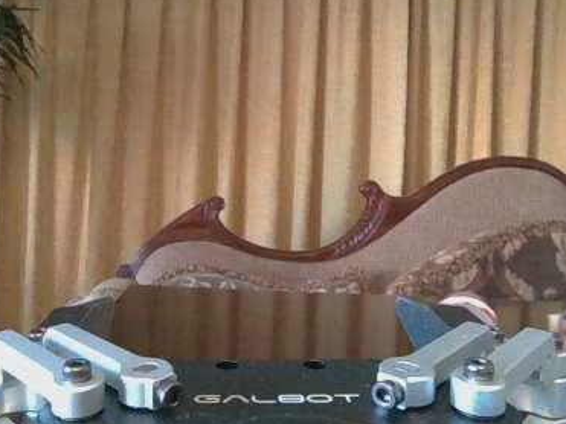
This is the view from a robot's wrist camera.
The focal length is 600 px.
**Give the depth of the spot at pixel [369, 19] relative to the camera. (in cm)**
268.5 cm

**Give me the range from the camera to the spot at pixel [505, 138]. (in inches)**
110.8 in

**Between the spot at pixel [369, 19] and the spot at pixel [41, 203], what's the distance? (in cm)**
169.1 cm

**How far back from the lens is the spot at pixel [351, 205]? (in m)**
2.720 m

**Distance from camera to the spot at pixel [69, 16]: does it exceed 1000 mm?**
Yes

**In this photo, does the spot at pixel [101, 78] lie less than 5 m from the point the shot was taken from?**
Yes

